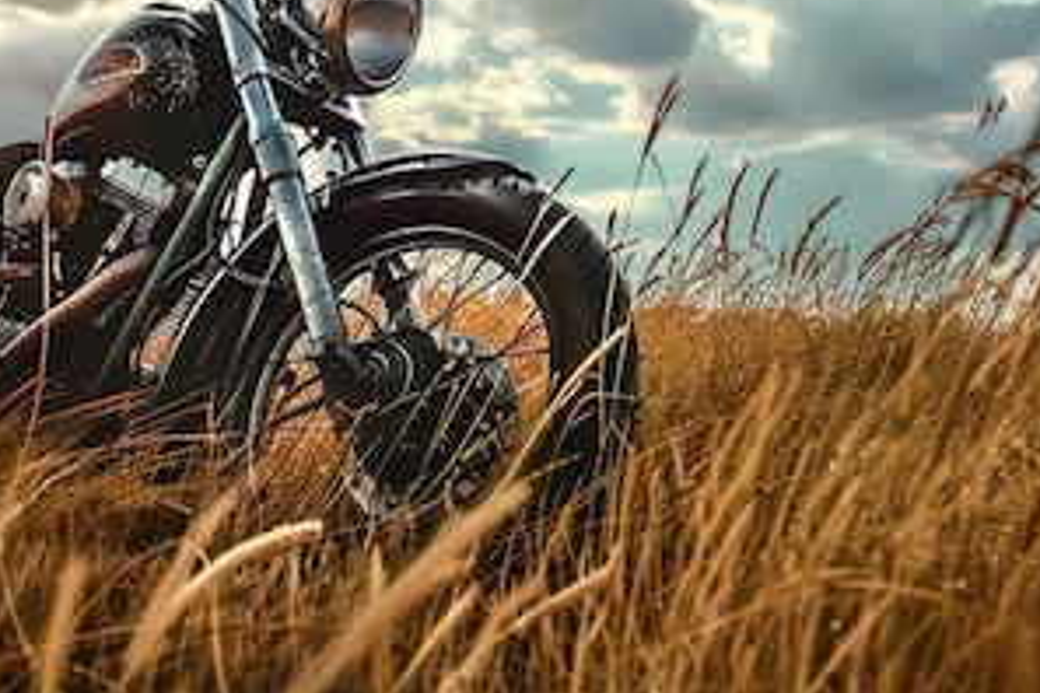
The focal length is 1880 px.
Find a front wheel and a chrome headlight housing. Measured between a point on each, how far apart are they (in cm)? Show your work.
Front wheel: at (439, 358), depth ≈ 288.7 cm
Chrome headlight housing: at (358, 19), depth ≈ 316.1 cm
Offset in the image plane ≈ 57.9 cm
Depth offset = 316.1 - 288.7 = 27.4 cm
Distance = √(offset in the image plane² + depth offset²) = √(57.9² + 27.4²) = 64.1 cm
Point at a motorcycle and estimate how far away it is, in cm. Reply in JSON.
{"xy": [232, 246], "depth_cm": 311.1}
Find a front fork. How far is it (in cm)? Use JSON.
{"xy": [281, 180], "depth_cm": 297.9}
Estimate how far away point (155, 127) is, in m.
3.447
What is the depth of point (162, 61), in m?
3.386
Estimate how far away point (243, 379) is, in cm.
299.1
